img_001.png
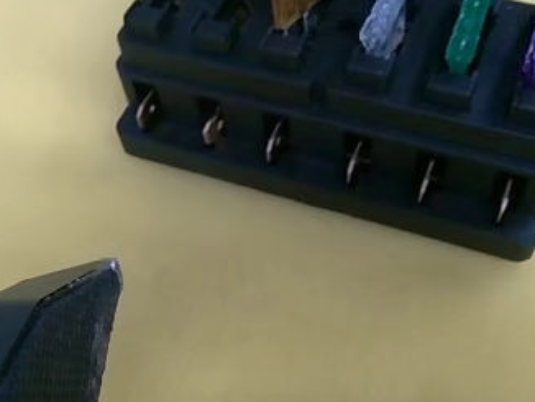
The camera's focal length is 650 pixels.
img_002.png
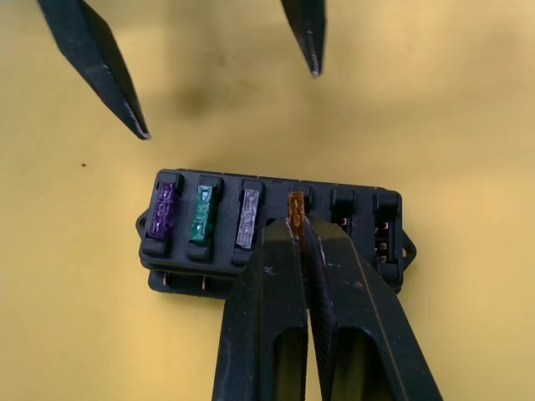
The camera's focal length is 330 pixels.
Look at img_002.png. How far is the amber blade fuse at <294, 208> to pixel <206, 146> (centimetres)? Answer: 6.7
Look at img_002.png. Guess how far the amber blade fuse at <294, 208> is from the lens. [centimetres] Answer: 10.6
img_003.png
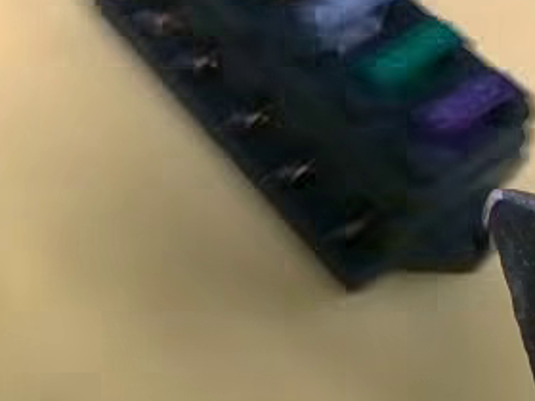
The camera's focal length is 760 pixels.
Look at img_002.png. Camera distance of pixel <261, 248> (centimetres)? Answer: 7.5
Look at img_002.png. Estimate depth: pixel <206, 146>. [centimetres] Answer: 15.5
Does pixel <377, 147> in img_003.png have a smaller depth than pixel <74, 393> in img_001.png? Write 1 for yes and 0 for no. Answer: 0
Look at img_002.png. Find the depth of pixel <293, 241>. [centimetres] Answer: 7.9
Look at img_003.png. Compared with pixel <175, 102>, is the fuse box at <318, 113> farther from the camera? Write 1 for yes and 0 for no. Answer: 0
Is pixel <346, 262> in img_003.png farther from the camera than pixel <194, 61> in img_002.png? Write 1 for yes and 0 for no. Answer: 0
